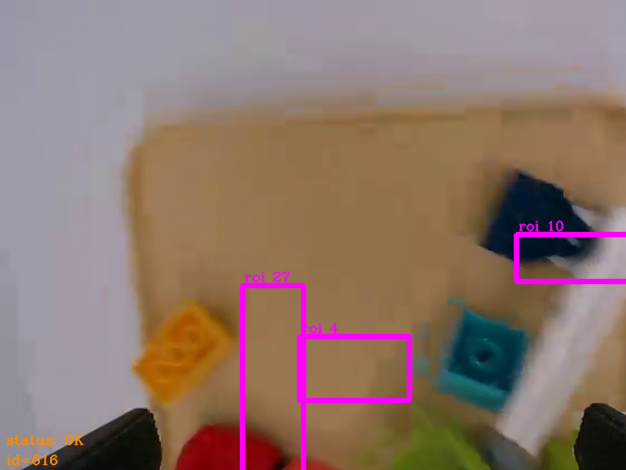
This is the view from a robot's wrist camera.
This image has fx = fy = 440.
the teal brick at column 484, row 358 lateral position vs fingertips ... right by 5.0 cm
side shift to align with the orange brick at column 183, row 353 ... left by 10.5 cm
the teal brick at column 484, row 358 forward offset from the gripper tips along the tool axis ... 8.2 cm
